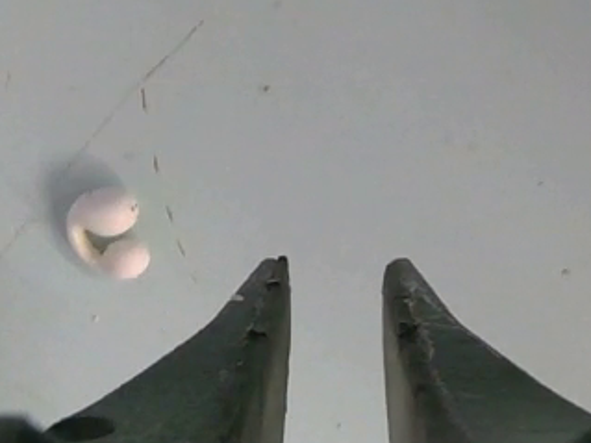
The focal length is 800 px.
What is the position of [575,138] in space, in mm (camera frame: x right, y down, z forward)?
(89, -27, 248)

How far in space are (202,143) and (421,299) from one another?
131 mm

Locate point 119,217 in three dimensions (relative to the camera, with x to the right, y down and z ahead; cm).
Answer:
(-5.1, -0.1, 23.6)

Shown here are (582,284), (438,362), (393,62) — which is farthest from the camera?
(582,284)

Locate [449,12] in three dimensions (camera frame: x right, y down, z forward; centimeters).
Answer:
(4.6, -6.3, 23.3)

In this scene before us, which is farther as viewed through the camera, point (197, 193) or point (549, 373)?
point (549, 373)

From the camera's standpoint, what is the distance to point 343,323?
0.258 meters

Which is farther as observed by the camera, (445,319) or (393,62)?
(393,62)

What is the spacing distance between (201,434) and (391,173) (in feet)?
0.593

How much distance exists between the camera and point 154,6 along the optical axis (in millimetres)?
226

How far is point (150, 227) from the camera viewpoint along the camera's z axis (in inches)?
9.59

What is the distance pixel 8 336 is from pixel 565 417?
8.07 inches

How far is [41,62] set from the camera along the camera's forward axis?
22.7 centimetres

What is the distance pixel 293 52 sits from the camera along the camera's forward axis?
0.764 feet

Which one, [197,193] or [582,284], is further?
[582,284]

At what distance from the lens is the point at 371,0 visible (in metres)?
0.230

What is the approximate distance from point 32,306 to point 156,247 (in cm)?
4.1

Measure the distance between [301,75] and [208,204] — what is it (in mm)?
48

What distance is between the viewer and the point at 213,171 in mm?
240

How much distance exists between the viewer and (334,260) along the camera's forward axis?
0.251 metres

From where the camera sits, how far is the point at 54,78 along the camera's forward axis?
0.751 ft

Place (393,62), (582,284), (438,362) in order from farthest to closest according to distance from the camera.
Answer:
1. (582,284)
2. (393,62)
3. (438,362)

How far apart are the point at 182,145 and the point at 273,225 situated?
0.037 meters
